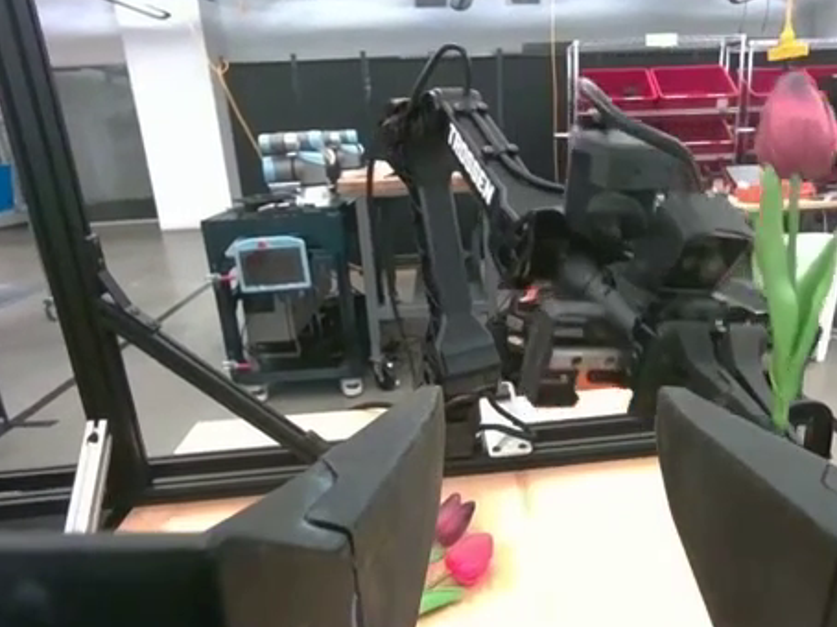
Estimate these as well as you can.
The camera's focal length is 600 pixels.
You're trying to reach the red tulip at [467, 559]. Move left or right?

Left

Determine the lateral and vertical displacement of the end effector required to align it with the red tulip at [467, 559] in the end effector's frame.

3.7cm to the left, 32.6cm down

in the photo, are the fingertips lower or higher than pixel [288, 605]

Higher

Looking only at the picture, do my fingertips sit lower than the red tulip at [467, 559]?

No

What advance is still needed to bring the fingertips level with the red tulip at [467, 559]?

30.4cm

